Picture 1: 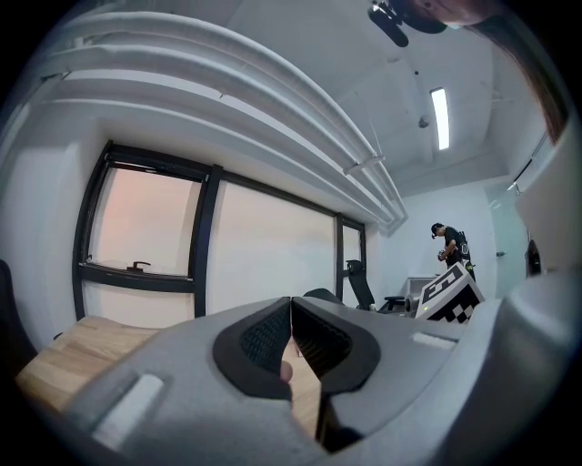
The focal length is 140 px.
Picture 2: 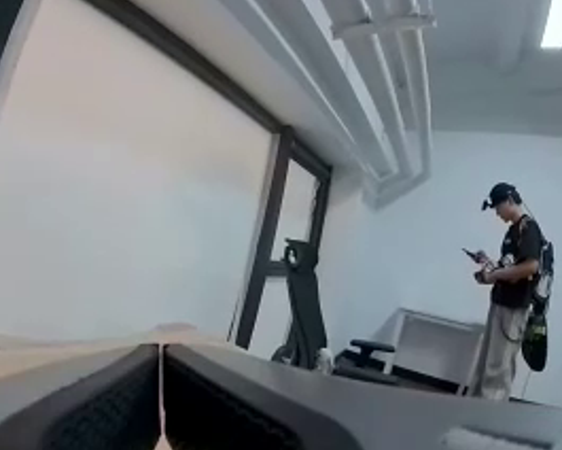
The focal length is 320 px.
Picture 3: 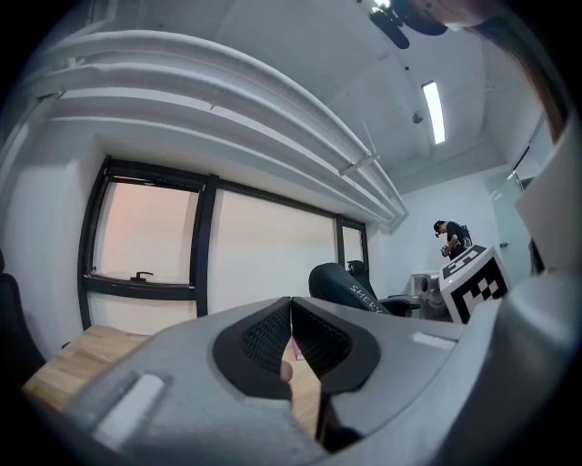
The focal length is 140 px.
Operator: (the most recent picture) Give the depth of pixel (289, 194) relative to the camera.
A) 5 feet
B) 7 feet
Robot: A
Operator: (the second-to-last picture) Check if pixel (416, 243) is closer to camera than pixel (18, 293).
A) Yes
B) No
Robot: B
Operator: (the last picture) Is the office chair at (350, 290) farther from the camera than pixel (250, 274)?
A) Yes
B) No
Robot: B
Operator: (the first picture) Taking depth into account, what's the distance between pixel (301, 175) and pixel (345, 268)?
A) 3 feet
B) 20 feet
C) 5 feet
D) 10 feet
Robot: C
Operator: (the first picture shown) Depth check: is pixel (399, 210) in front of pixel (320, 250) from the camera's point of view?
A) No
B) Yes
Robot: A
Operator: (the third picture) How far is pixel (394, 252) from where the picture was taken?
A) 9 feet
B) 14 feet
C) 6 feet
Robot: A
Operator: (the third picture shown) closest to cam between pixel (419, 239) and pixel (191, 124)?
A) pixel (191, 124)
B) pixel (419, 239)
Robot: A
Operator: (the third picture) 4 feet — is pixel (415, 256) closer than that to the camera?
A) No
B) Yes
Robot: A
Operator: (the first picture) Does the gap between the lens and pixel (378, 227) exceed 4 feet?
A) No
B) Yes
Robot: B
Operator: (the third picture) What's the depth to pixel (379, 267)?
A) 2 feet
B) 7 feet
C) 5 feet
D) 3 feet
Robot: B
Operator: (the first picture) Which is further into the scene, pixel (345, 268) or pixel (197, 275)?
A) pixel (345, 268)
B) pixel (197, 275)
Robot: A
